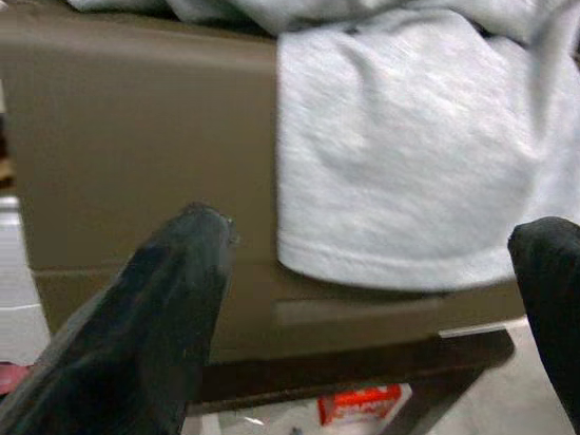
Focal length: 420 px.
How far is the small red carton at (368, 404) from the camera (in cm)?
77.7
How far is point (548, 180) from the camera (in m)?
0.213
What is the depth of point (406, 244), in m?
0.217
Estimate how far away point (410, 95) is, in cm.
19.9
